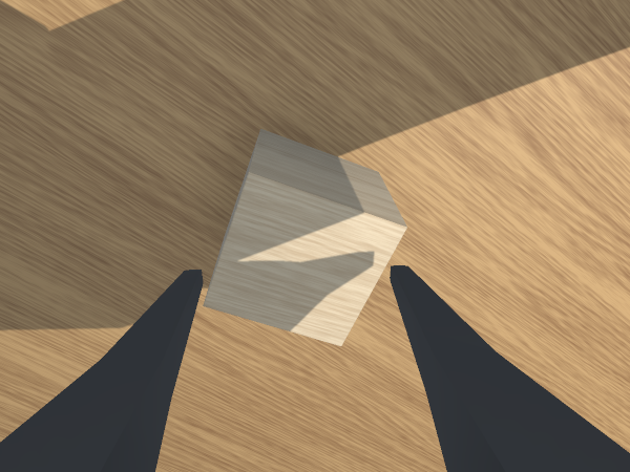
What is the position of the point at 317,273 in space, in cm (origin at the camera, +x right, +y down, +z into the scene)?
(0.1, 1.5, 17.4)

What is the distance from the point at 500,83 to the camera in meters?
0.20

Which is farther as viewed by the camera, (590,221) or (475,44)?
(590,221)

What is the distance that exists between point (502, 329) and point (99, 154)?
255 mm

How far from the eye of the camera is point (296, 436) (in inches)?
12.44

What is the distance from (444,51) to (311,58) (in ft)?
0.20

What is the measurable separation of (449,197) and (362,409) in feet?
0.54

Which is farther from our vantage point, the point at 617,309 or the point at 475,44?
the point at 617,309

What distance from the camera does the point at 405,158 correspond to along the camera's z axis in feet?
0.72

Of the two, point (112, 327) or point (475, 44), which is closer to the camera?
point (475, 44)

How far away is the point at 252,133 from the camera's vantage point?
210 mm

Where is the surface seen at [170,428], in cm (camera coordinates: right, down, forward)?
(-10.5, 13.9, 30.7)

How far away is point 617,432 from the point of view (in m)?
0.33

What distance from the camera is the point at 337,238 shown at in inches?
6.57

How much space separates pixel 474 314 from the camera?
268 mm

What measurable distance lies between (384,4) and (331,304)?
0.13 metres

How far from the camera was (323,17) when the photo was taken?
18.7 centimetres

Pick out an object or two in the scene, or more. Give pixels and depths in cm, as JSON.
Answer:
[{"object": "block", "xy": [305, 240], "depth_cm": 16.7}]
